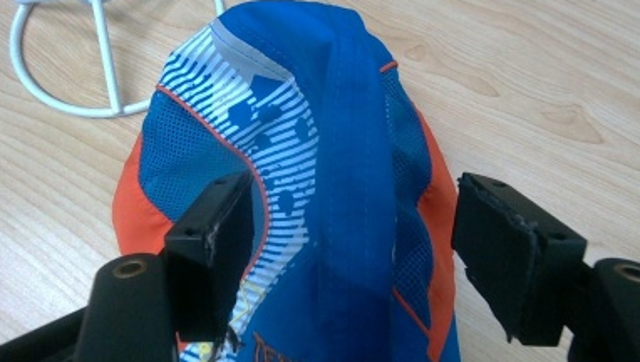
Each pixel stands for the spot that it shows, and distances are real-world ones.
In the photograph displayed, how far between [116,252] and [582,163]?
0.273 m

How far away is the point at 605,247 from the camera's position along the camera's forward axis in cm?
20.2

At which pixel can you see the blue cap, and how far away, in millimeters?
[332,190], 104 millimeters

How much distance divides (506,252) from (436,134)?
0.511 ft

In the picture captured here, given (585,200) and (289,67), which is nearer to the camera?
(289,67)

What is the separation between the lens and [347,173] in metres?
0.105

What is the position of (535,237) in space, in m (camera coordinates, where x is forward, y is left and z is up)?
(0.069, -0.041, -0.011)

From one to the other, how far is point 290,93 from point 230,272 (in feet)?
0.320

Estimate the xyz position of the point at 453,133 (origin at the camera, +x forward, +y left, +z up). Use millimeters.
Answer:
(223, -81, 29)

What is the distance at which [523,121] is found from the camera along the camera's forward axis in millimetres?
226

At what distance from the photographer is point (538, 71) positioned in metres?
0.238

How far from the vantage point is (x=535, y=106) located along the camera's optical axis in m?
0.230

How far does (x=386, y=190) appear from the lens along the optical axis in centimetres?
10.5

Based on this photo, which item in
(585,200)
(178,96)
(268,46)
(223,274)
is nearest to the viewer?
(223,274)

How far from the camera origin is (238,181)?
95 mm

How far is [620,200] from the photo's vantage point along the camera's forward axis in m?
0.211

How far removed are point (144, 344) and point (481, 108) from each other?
22.9 cm

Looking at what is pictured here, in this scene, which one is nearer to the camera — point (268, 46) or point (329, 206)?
point (329, 206)
